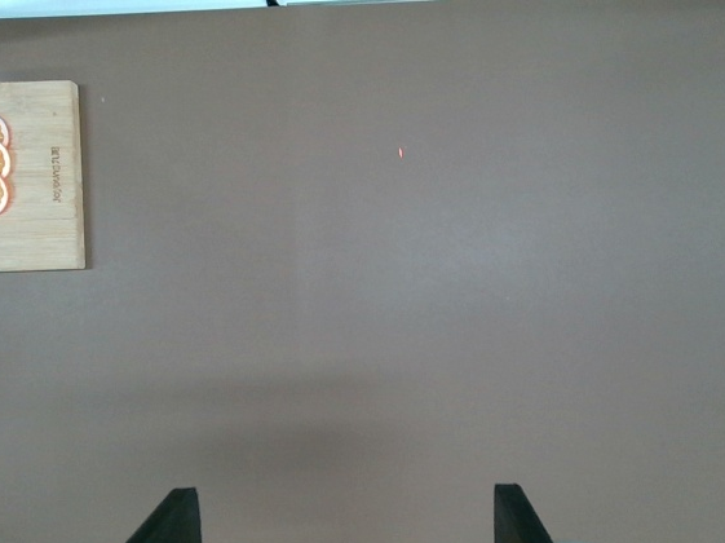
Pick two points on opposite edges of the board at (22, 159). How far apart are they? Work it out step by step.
Physical span ≈ 23.8 cm
Edge pixels: (20, 81), (25, 270)
Span in pixels = sqrt((25 - 20)^2 + (270 - 81)^2) = 189 px
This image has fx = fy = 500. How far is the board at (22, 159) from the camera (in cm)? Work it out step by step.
Distance = focal length * physical span / span in pixels = 500 * 23.8 / 189 = 63.0 cm
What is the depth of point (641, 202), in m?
0.625
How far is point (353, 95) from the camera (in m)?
0.632
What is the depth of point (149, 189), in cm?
64.2
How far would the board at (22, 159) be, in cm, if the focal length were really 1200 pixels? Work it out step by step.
Distance = focal length * physical span / span in pixels = 1200 * 23.8 / 189 = 151.1 cm
